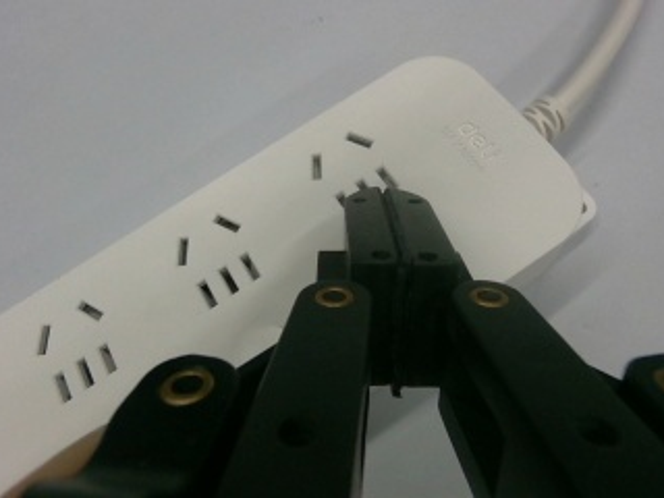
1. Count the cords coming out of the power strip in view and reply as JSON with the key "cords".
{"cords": 1}
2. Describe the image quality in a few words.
Slightly soft and grainy, with dim lighting.
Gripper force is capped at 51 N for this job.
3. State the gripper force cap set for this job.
The gripper force is capped at 51 N.
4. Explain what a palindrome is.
A palindrome is a word or phrase that reads the same forwards and backwards.
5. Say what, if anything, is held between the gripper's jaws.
Nothing; the jaws are closed.
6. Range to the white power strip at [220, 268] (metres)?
0.116 metres
